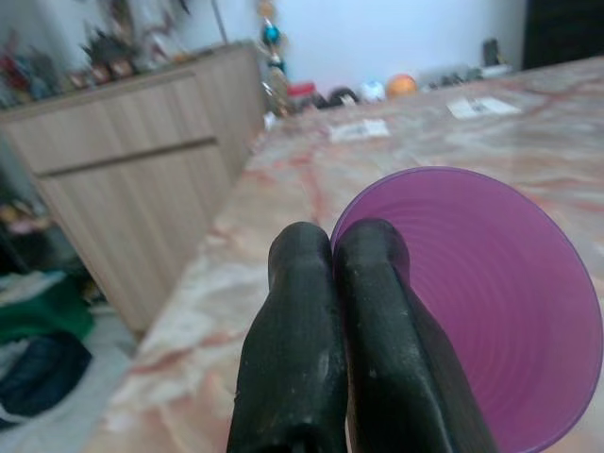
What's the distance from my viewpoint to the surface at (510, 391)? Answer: About 11.0 centimeters.
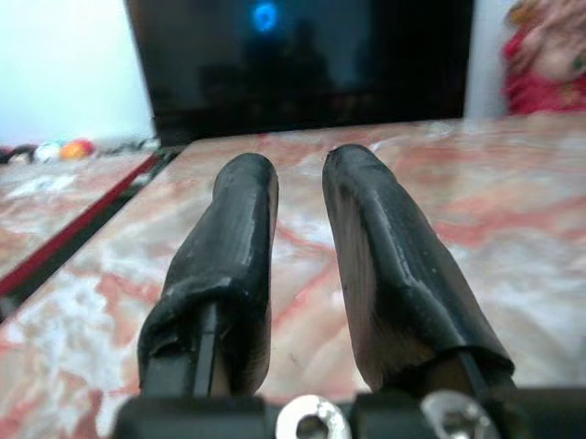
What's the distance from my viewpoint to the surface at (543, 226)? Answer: About 33.3 centimeters.
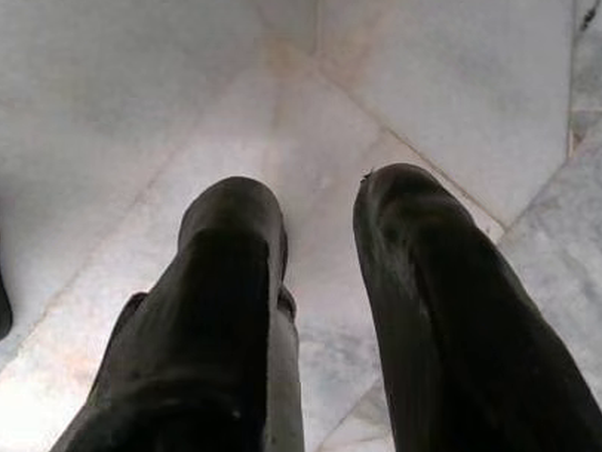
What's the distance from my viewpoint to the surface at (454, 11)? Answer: About 60.5 centimeters.
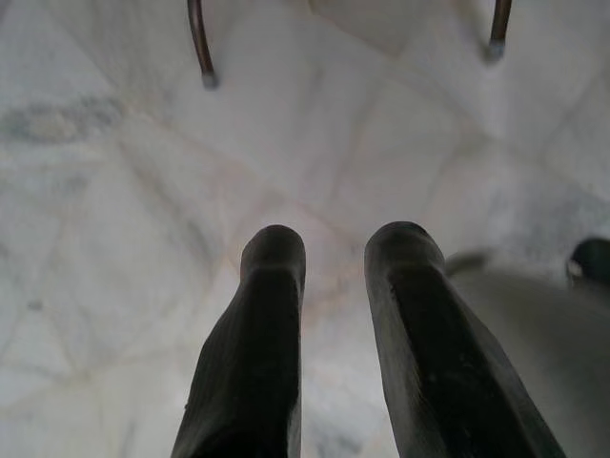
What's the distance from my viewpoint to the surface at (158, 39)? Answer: About 68.9 centimeters.
